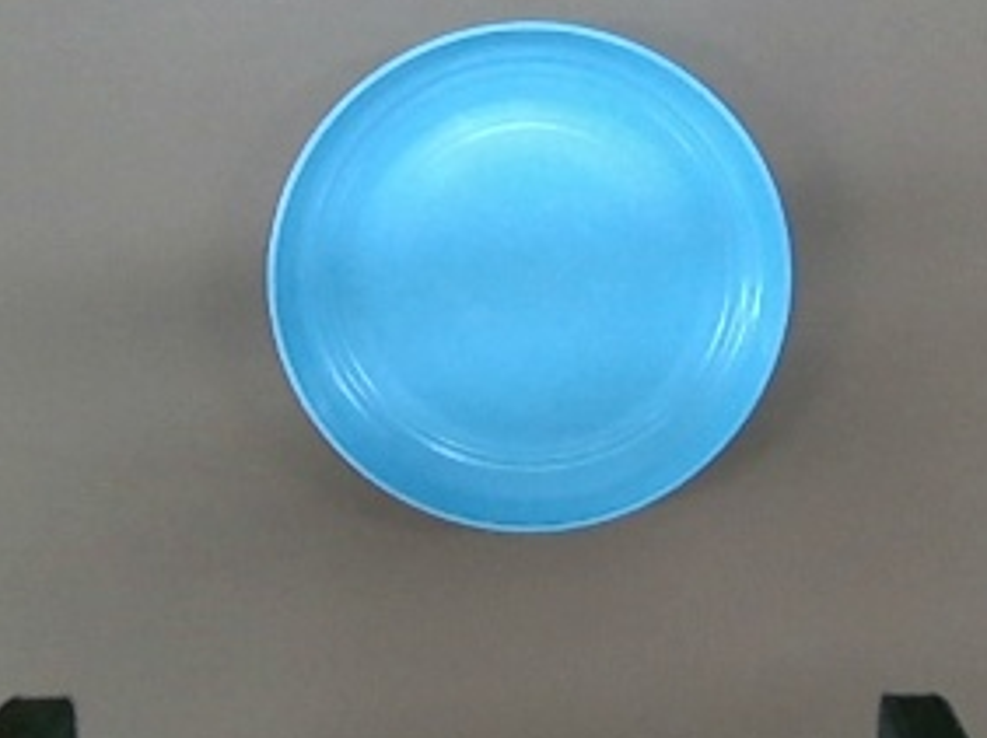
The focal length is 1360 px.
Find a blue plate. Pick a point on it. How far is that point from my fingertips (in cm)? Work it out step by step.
Where the fingertips would meet: pixel (481, 727), depth: about 16.4 cm
Blue plate: pixel (530, 243), depth: about 53.0 cm
Ahead = object depth - fingertip depth = 53.0 - 16.4 = 36.6 cm
Right of the fingertips: about -0.4 cm
Down from the fingertips: about -5.1 cm
Straight-line distance = sqrt(ahead^2 + right^2 + down^2) = sqrt(36.6^2 + (-0.4)^2 + (-5.1)^2) = 37.0 cm
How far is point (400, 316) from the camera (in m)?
0.531
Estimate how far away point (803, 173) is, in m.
0.538
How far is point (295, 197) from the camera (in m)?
0.507
